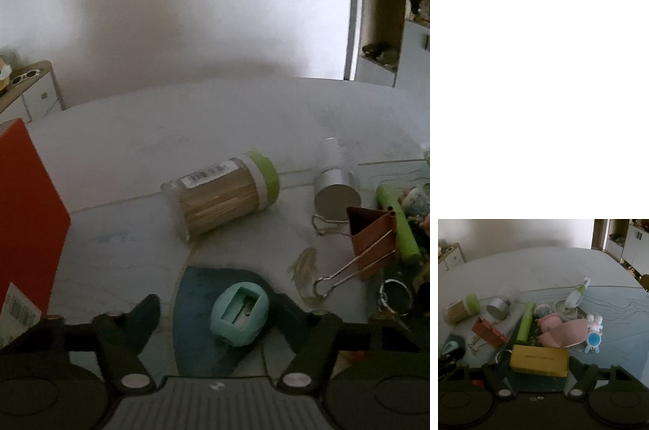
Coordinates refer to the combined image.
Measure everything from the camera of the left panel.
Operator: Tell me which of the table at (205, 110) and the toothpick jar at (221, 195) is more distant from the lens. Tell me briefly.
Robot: The table, it's more distant.
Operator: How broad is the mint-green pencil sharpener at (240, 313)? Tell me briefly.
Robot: Probably around 0.030 meters.
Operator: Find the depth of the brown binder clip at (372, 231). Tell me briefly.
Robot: The camera is 0.143 meters from the brown binder clip at (372, 231).
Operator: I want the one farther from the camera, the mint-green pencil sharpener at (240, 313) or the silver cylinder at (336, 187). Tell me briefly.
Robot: The farther one is the silver cylinder.
